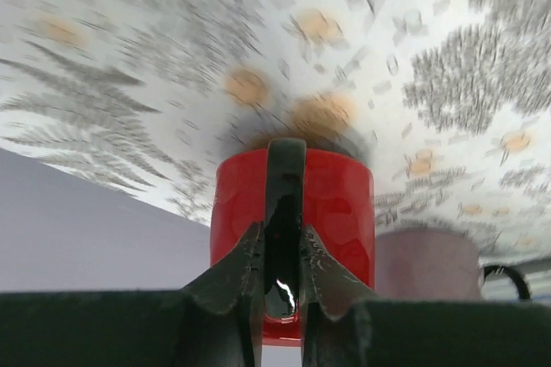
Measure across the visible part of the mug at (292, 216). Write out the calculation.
True size ≈ 8.2 cm
Edge pixels: (292, 138), (292, 345)
Size in pixels = 345 − 138 = 207 px
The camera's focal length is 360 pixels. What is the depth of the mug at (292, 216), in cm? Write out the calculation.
Distance from the camera = focal length × true size ÷ size in pixels = 360 × 8.2 ÷ 207 = 14.3 cm
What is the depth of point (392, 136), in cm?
18.4
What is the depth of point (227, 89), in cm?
16.8
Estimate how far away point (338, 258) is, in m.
0.156
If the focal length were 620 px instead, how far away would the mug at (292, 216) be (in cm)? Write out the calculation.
Distance from the camera = focal length × true size ÷ size in pixels = 620 × 8.2 ÷ 207 = 24.6 cm
